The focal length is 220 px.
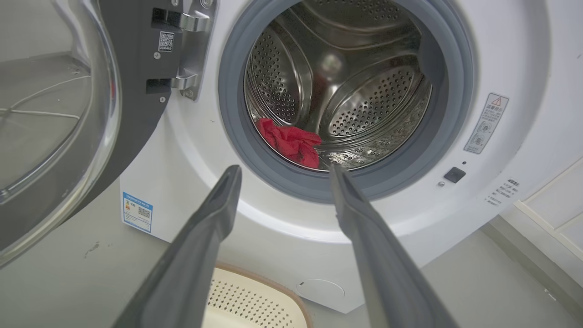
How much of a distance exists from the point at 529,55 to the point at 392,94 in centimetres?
43.9

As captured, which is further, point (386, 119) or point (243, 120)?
point (386, 119)

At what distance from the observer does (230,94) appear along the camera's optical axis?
0.33 m

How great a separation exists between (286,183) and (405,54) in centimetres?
49.6

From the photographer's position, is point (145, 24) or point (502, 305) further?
point (502, 305)

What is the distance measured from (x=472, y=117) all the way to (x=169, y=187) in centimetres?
49.4

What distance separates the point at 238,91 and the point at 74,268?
19.57 inches

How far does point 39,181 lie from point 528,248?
6.871ft

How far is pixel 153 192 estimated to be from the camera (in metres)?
0.44

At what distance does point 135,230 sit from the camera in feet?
1.75

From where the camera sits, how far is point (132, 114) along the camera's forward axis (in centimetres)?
25.7

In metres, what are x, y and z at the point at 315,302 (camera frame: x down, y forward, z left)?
(0.360, 0.560, -0.065)

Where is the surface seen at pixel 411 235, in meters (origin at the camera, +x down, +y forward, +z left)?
(0.132, 0.382, -0.207)

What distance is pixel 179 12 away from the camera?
232 millimetres

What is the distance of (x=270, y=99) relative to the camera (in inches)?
28.57

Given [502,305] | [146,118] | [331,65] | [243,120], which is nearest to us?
[146,118]

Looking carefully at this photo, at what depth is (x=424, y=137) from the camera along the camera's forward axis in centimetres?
33.4

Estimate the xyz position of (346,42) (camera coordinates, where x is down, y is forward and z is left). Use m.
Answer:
(-0.312, 0.598, -0.152)

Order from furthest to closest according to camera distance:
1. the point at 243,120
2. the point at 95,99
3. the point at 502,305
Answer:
the point at 502,305 → the point at 243,120 → the point at 95,99

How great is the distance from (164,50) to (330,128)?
569mm

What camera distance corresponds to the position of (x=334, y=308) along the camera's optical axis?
0.56m

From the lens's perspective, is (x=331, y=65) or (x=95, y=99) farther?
(x=331, y=65)

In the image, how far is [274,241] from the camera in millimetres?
451
